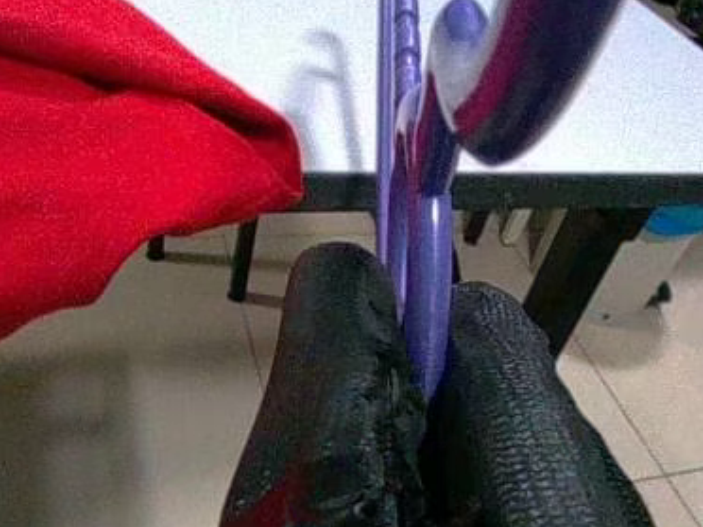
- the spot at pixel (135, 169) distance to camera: 0.201 metres
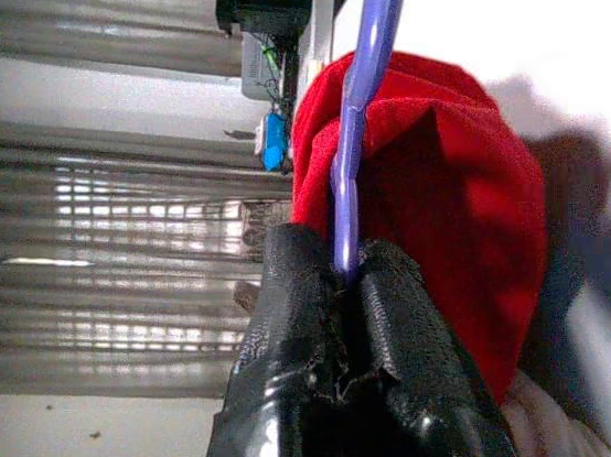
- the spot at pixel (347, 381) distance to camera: 0.063 metres
